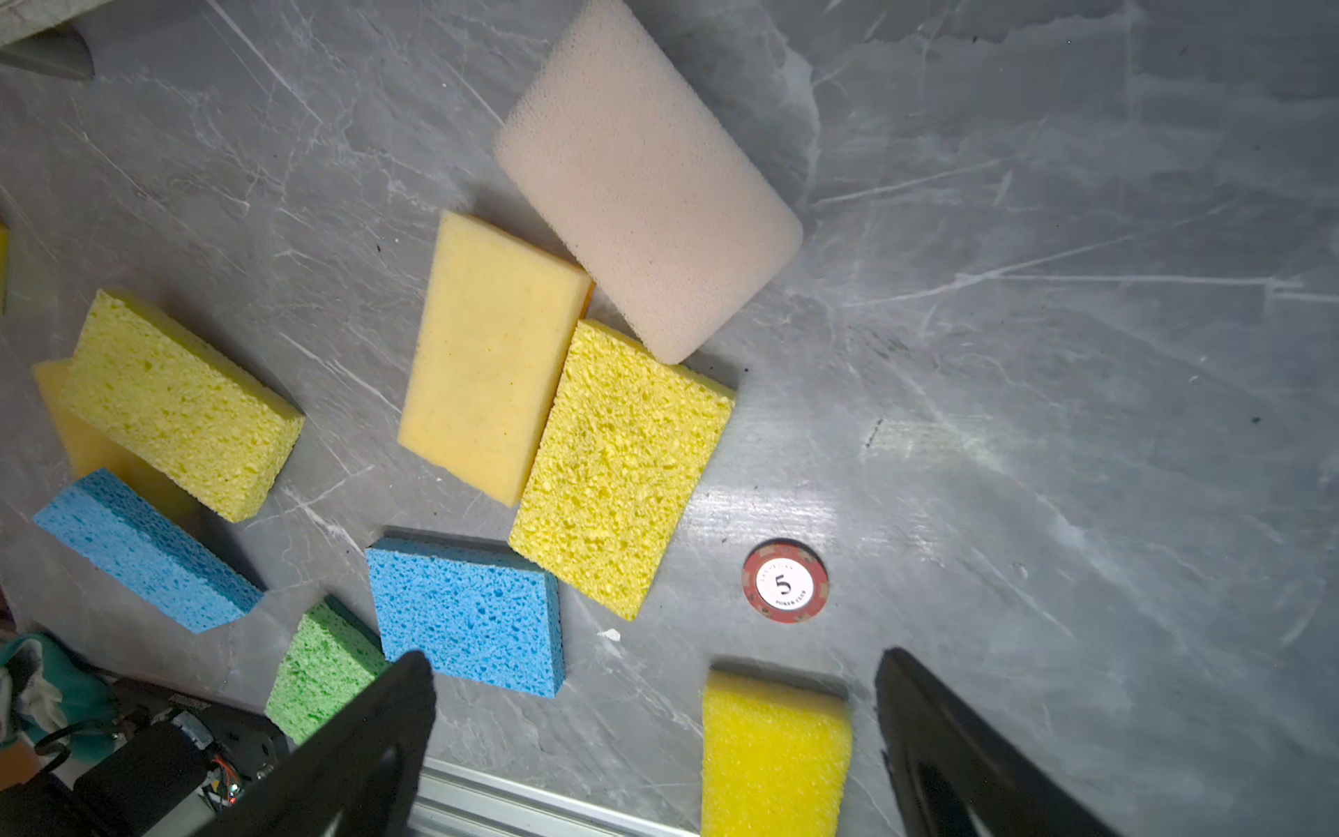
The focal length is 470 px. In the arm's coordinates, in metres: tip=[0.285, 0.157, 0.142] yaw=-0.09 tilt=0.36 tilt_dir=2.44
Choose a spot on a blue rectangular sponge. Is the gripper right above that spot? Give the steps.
Blue rectangular sponge: at (468, 616)
Where the gripper would land: (734, 446)
Gap right in the picture ≈ -0.145 m
Gap up in the picture ≈ -0.104 m
Picture right, in the arm's axes = (cos(yaw), sin(yaw)) = (cos(-0.09), sin(-0.09)) = (0.996, -0.090)
Picture up, in the arm's axes = (-sin(yaw), cos(yaw)) = (0.090, 0.996)
Move = gap right × picture right + gap up × picture up = -0.145 × (0.996, -0.090) + (-0.104) × (0.090, 0.996) = (-0.154, -0.091) m
Target = tip + move = (0.285, 0.157) + (-0.154, -0.091) = (0.131, 0.066) m
Length of the move = √((-0.154)² + (-0.091)²) = 0.179 m
Lined up (within 0.02 m)? 0.179 ≥ 0.02, so no
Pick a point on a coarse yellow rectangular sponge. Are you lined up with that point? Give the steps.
Coarse yellow rectangular sponge: at (623, 464)
Where the gripper would land: (734, 446)
Gap right in the picture ≈ -0.050 m
Gap up in the picture ≈ -0.007 m
Picture right, in the arm's axes = (cos(yaw), sin(yaw)) = (cos(-0.09), sin(-0.09)) = (0.996, -0.090)
Picture up, in the arm's axes = (-sin(yaw), cos(yaw)) = (0.090, 0.996)
Move = gap right × picture right + gap up × picture up = -0.050 × (0.996, -0.090) + (-0.007) × (0.090, 0.996) = (-0.050, -0.002) m
Target = tip + move = (0.285, 0.157) + (-0.050, -0.002) = (0.235, 0.155) m
Length of the move = √((-0.050)² + (-0.002)²) = 0.050 m
Lined up (within 0.02 m)? 0.050 ≥ 0.02, so no
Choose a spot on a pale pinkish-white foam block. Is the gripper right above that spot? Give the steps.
Pale pinkish-white foam block: at (646, 173)
Where the gripper would land: (734, 446)
Gap right in the picture ≈ -0.035 m
Gap up in the picture ≈ 0.107 m
Picture right, in the arm's axes = (cos(yaw), sin(yaw)) = (cos(-0.09), sin(-0.09)) = (0.996, -0.090)
Picture up, in the arm's axes = (-sin(yaw), cos(yaw)) = (0.090, 0.996)
Move = gap right × picture right + gap up × picture up = -0.035 × (0.996, -0.090) + 0.107 × (0.090, 0.996) = (-0.025, 0.110) m
Target = tip + move = (0.285, 0.157) + (-0.025, 0.110) = (0.260, 0.267) m
Length of the move = √((-0.025)² + 0.110²) = 0.113 m
Lined up (within 0.02 m)? 0.113 ≥ 0.02, so no
